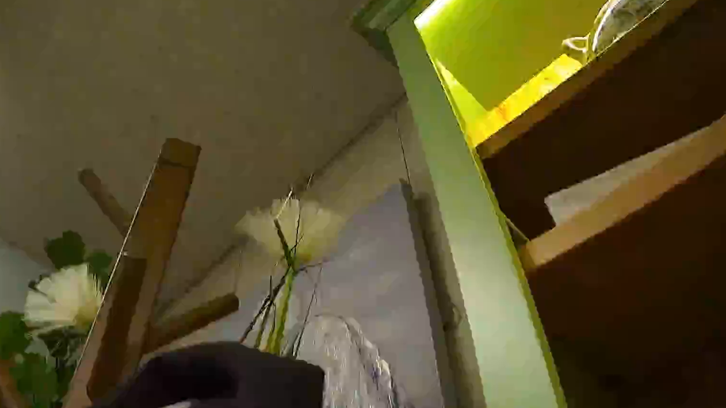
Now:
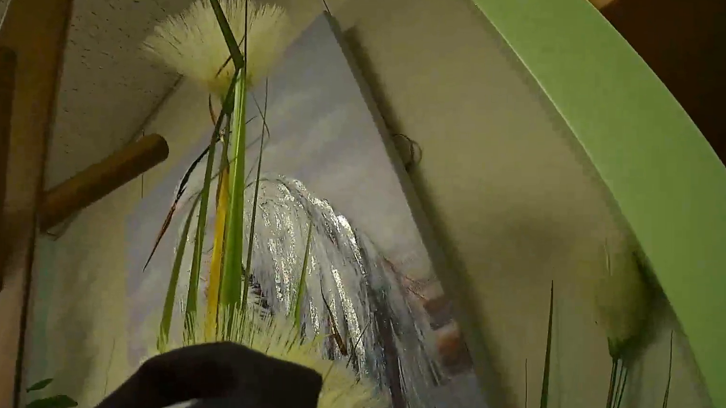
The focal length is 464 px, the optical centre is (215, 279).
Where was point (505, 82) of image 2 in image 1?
hidden
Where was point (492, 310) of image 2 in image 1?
out of view
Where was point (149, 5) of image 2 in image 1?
[262, 144]
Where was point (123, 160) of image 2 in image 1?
[205, 311]
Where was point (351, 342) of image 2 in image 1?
out of view
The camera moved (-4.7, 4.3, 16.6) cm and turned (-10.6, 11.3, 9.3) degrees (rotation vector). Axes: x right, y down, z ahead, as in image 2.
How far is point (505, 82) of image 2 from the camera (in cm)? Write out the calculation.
Match in image 1: hidden, so can't triangulate
Depth by eye ≈ 55.4 cm
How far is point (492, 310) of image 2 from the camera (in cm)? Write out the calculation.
Match in image 1: out of view, so can't triangulate
Depth by eye ≈ 50.2 cm
